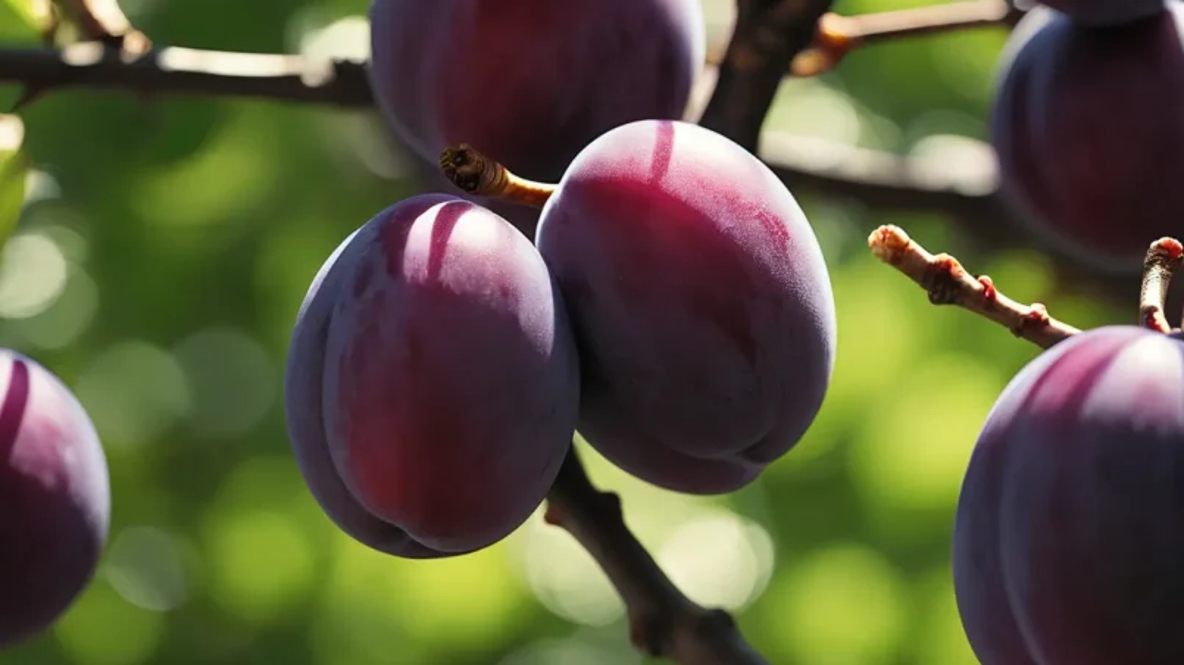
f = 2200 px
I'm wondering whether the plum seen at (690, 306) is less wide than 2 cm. no
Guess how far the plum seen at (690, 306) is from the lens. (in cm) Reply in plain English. From where the picture was taken, the plum seen at (690, 306) is about 30.7 cm away.
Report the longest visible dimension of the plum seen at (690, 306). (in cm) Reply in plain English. In real life, the plum seen at (690, 306) is about 5.4 cm long.
